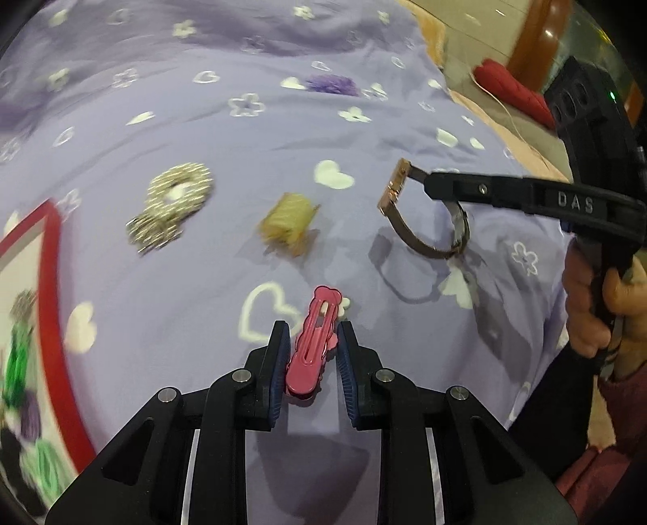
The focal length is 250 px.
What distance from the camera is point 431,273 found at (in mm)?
165

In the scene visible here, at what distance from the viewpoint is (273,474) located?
0.302 feet

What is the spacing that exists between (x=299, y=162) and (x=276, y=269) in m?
0.12

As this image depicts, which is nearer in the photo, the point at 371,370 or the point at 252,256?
the point at 371,370

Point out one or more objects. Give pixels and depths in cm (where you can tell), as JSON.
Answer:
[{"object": "purple fluffy hair tie", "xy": [332, 84]}, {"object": "red cushion", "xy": [514, 93]}, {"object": "purple bedsheet", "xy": [201, 263], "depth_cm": 15.6}, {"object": "red-rimmed box", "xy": [53, 306]}, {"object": "pink hair clip", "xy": [313, 343], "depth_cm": 11.4}, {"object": "pearl brooch", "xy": [174, 201], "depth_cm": 17.8}]

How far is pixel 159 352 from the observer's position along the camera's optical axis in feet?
0.39

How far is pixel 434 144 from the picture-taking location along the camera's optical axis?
0.962 feet

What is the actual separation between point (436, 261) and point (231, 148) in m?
0.21

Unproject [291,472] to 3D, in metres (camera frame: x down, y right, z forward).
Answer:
(0.104, -0.011, 0.094)

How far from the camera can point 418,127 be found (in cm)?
30.7

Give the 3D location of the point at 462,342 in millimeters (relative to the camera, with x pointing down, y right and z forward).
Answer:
(48, 95, 132)

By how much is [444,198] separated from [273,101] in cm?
24.9

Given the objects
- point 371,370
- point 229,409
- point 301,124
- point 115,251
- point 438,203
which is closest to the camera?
point 229,409

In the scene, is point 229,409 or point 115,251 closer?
point 229,409

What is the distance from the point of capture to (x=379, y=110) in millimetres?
307

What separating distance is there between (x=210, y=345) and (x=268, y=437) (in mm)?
60

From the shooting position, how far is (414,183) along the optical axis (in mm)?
234

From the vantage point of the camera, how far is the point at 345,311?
0.495 feet
